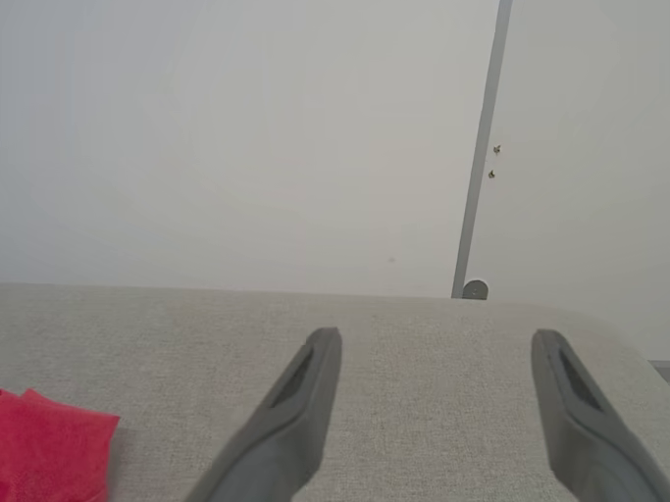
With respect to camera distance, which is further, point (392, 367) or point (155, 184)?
point (155, 184)

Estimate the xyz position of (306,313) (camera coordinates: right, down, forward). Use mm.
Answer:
(-26, 59, 470)

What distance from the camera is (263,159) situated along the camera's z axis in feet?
2.145

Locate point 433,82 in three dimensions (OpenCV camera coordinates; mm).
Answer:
(122, -208, 605)

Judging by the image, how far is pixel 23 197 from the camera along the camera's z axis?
26.96 inches

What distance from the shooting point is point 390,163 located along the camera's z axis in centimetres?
64.9

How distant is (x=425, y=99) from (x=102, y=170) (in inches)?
16.05

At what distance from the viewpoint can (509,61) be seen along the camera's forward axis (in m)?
0.635

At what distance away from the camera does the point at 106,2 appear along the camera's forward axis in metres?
0.589

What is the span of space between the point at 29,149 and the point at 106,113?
0.347ft

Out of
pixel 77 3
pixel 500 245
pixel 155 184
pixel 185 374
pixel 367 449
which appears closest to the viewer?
pixel 367 449

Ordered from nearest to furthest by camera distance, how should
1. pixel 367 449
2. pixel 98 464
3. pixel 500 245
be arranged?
pixel 98 464 < pixel 367 449 < pixel 500 245

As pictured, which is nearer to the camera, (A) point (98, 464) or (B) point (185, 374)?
(A) point (98, 464)

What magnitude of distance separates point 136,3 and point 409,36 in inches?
11.69

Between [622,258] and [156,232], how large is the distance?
718 millimetres

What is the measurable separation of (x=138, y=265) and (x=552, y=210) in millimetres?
609

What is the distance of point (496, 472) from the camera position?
0.952ft

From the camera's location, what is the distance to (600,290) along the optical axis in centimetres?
77.7

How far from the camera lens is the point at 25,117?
2.109 ft

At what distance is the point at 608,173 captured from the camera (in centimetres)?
68.9

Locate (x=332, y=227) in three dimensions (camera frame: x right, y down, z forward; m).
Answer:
(-0.002, -0.032, 0.690)

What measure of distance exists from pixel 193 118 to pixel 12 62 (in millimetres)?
194

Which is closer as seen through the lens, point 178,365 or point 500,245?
point 178,365
